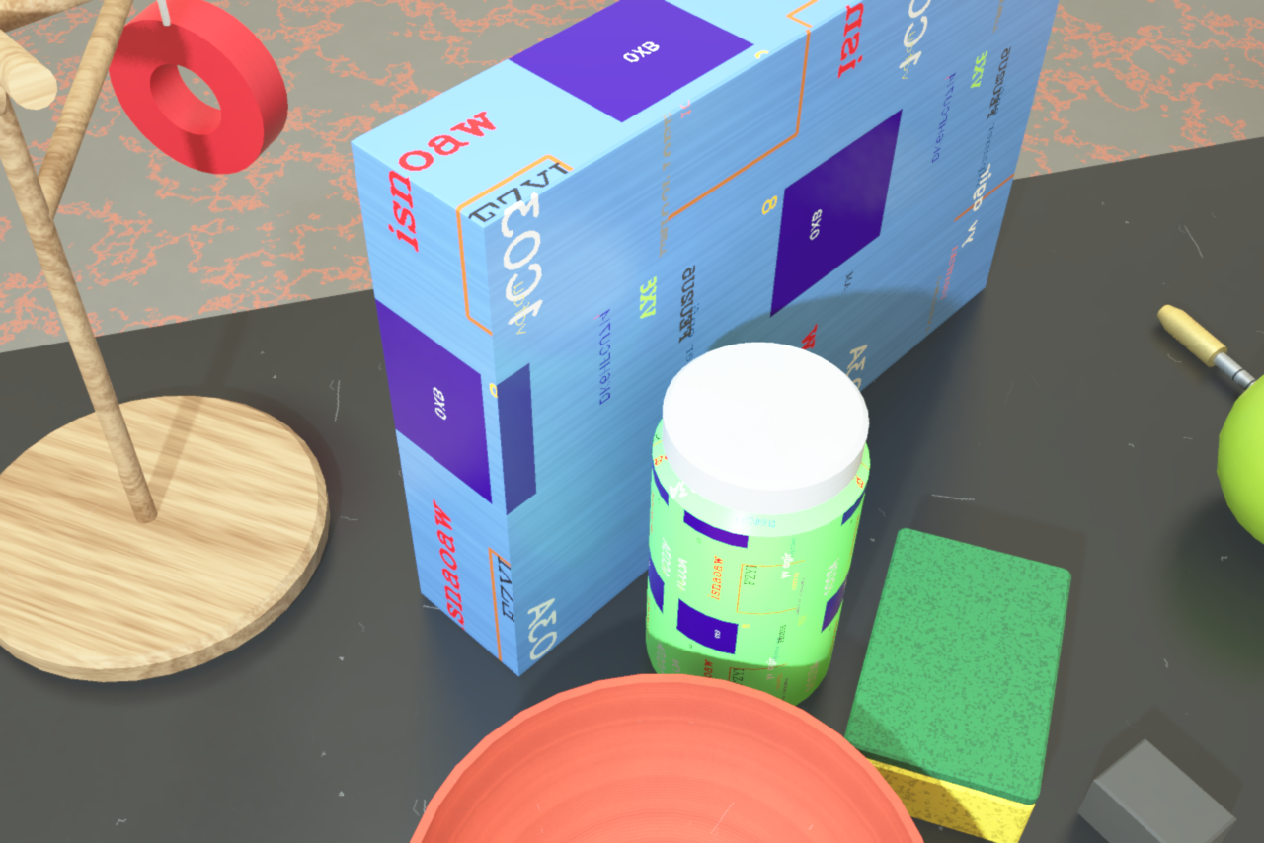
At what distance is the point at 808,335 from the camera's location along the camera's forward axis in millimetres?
539

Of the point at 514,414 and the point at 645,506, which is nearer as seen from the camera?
the point at 514,414

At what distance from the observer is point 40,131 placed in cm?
211.7

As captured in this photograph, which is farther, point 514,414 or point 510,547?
point 510,547

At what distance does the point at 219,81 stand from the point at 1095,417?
0.386 meters

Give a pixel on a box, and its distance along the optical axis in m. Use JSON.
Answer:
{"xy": [664, 256], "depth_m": 0.431}

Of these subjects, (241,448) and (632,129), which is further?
(241,448)

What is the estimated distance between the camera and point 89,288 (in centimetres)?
187.0

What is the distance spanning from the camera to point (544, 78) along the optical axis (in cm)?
40.5

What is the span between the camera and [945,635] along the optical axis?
48.1cm

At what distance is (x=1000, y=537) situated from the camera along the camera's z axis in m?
0.555

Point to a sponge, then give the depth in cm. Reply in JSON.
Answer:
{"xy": [962, 682], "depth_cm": 46.7}

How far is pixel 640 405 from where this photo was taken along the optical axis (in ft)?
1.537

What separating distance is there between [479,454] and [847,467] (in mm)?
112

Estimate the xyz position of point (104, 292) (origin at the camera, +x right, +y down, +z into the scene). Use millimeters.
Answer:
(-702, -171, 1865)

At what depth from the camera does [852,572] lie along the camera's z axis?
54.2 cm

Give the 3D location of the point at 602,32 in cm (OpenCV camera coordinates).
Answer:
(-0.9, -11.8, 42.3)

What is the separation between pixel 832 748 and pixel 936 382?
230mm

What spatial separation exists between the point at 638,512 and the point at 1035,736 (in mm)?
156
